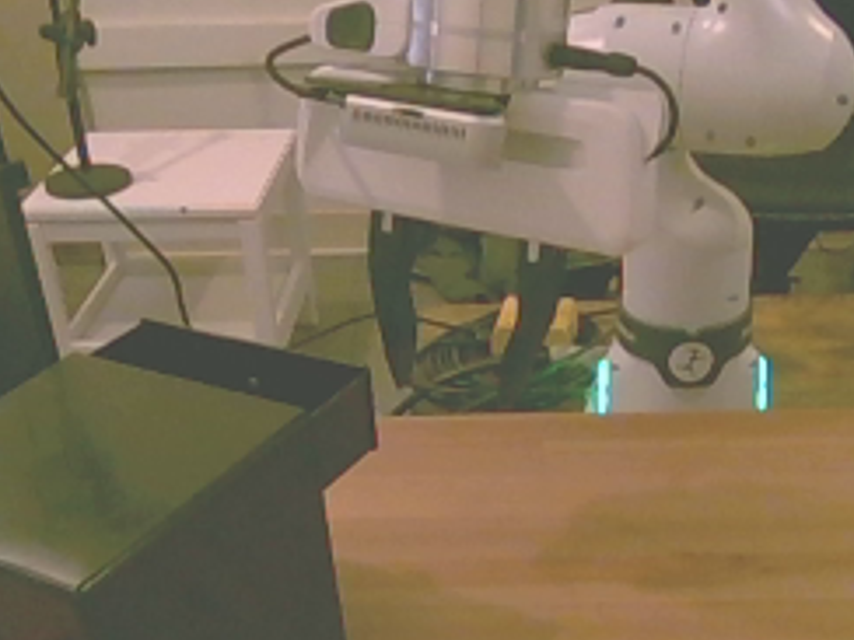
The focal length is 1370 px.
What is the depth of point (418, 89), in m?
0.703
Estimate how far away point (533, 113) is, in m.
0.675
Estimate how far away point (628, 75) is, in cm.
65.9
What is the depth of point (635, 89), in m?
0.662
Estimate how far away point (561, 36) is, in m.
0.672
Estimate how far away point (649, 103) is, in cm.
66.1
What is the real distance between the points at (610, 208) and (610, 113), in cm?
4.5
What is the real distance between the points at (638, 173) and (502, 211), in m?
0.076
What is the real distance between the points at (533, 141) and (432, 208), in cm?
6.8
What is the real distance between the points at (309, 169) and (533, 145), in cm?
13.5
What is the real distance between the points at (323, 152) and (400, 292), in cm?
8.5
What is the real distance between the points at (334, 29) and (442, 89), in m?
0.067
